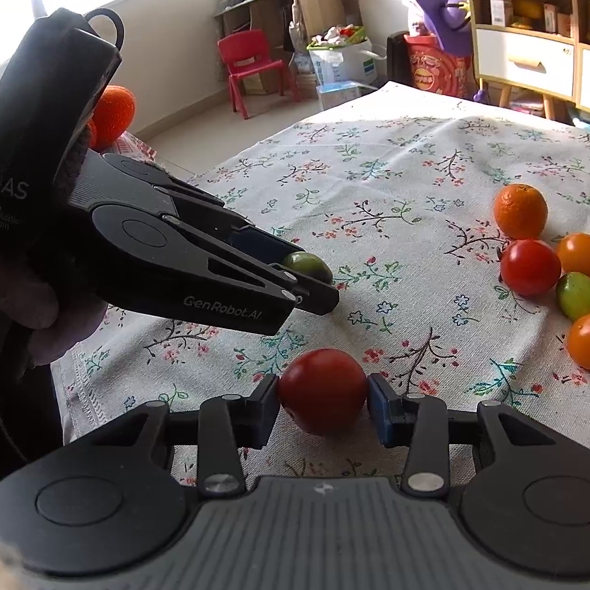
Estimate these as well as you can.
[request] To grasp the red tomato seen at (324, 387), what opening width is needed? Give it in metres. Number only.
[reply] 0.032
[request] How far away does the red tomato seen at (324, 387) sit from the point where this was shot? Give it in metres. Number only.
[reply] 0.121
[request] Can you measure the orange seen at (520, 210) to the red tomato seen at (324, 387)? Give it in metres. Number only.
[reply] 0.180
